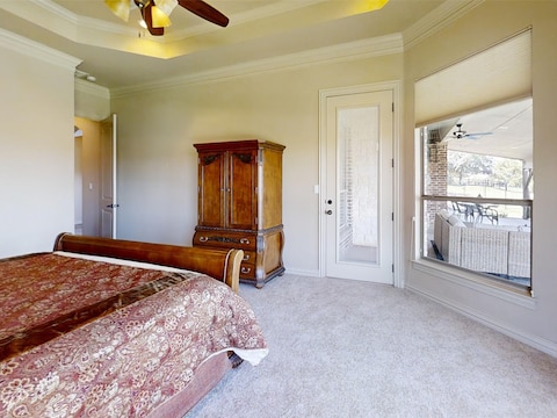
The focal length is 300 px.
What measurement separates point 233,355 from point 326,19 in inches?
122

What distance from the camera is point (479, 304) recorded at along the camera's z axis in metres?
2.43

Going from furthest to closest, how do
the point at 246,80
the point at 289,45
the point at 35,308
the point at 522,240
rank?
1. the point at 246,80
2. the point at 289,45
3. the point at 522,240
4. the point at 35,308

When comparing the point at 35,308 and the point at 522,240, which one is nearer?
the point at 35,308

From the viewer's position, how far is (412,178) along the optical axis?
3153 mm

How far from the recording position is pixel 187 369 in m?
1.49

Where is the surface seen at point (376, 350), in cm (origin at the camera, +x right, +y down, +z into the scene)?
(72, 102, 211)

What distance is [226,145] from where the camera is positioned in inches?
145

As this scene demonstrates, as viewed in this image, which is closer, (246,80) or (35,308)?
(35,308)

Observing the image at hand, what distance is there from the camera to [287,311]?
2.84m

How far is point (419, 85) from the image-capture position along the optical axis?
3.08 m

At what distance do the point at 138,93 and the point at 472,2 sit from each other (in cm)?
471

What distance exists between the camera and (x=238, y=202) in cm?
363

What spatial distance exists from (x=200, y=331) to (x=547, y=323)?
234 cm

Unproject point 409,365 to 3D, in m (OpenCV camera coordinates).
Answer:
(0.87, 1.04, 1.91)

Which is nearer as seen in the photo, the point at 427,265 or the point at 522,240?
the point at 522,240

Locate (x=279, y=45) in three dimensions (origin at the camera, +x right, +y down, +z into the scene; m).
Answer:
(0.03, -1.92, 3.56)

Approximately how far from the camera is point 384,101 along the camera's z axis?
3.41 metres

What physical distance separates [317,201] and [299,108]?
4.01 ft

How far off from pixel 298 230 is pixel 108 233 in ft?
10.2

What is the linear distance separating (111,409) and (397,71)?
3.73 meters

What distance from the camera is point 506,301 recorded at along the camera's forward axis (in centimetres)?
221

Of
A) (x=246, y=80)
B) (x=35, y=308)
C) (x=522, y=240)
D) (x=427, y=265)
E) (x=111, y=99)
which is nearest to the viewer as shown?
(x=35, y=308)
